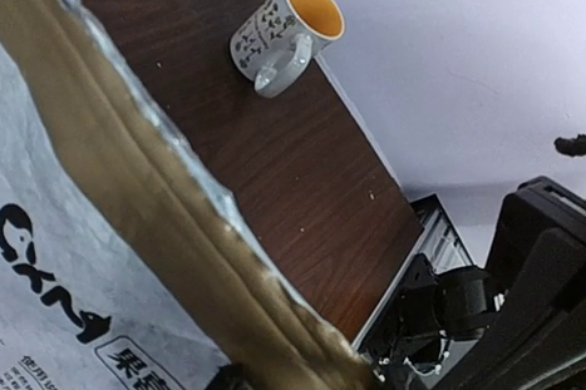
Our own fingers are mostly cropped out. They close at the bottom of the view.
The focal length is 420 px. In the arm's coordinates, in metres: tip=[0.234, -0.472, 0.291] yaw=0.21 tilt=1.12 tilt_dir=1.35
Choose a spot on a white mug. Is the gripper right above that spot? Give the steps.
White mug: at (295, 28)
Going straight down, the gripper lands at: (315, 386)
Gap right in the picture ≈ 0.105 m (measured parallel to the ground, though from here the point appears left of the landing spot)
Gap up in the picture ≈ 0.343 m
Picture right, in the arm's axes = (cos(yaw), sin(yaw)) = (cos(0.21), sin(0.21)) = (0.978, 0.208)
Picture up, in the arm's axes = (-sin(yaw), cos(yaw)) = (-0.208, 0.978)
Move = gap right × picture right + gap up × picture up = 0.105 × (0.978, 0.208) + 0.343 × (-0.208, 0.978) = (0.031, 0.357) m
New position = tip + move = (0.234, -0.472) + (0.031, 0.357) = (0.265, -0.115) m
Length of the move = √(0.031² + 0.357²) = 0.358 m
Lined up (within 0.02 m)? 0.358 ≥ 0.02, so no
